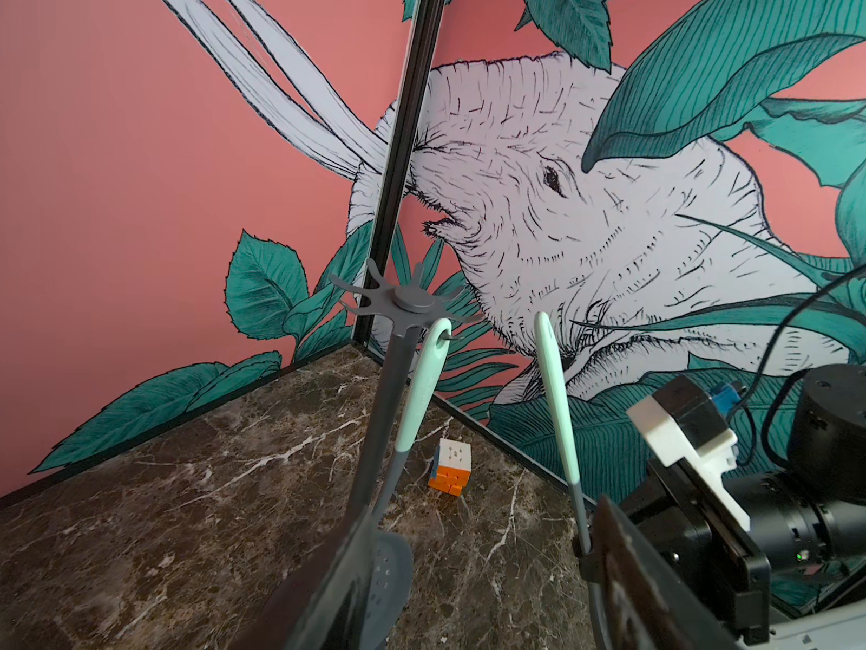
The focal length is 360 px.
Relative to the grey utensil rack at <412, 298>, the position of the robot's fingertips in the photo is lower.
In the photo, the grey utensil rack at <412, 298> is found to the left of the gripper.
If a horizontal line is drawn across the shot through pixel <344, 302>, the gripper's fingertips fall below it.
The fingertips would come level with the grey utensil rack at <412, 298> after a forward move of 15 cm.
